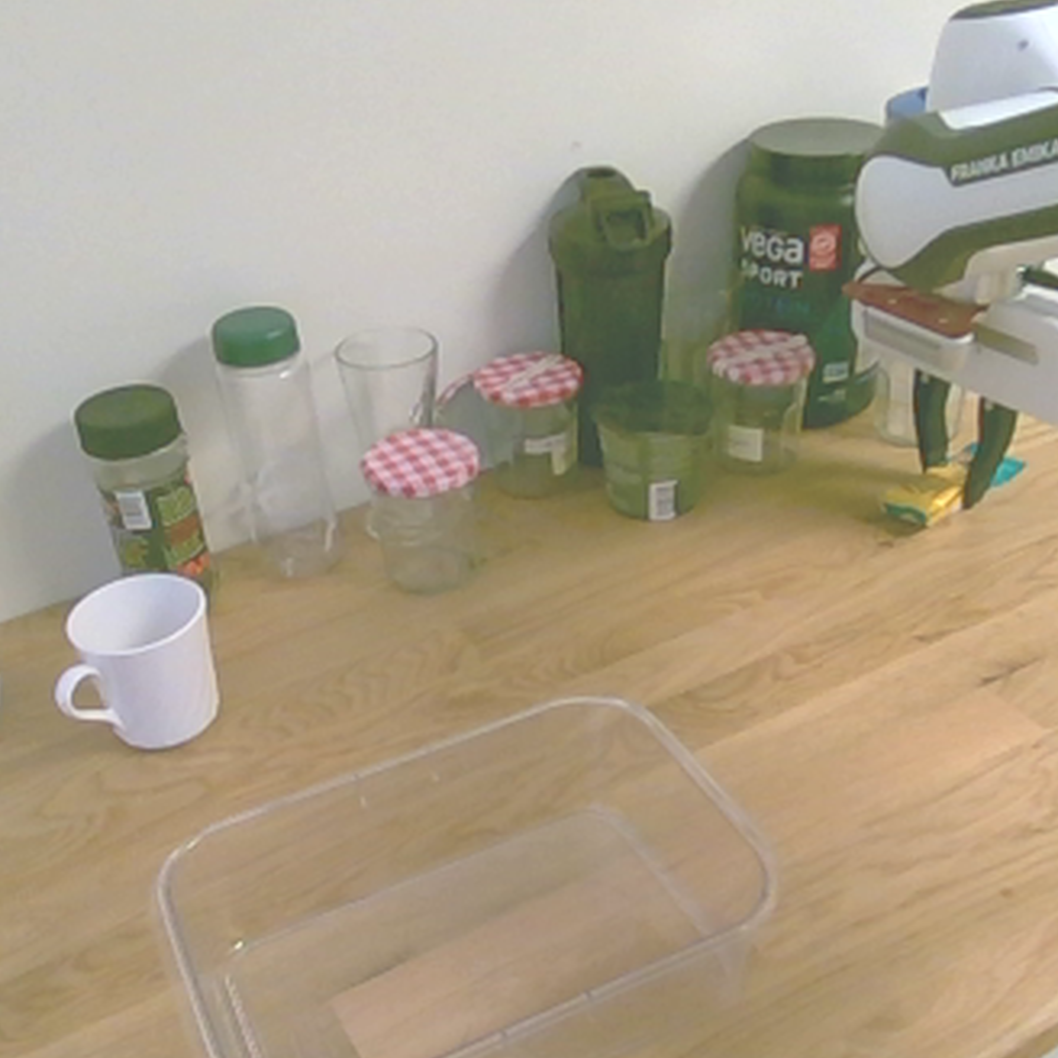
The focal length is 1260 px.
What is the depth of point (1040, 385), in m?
0.85
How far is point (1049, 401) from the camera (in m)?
0.85
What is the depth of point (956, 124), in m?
0.69
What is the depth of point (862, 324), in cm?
96.4
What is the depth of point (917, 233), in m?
0.70
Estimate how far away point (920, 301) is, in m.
0.91
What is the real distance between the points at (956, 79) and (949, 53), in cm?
1.6
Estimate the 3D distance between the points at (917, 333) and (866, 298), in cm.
5.2
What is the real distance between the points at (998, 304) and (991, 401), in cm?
7.6
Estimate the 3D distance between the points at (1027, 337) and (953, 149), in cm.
22.0
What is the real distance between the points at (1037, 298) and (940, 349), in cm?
8.5
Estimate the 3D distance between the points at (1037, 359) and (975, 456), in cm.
10.5
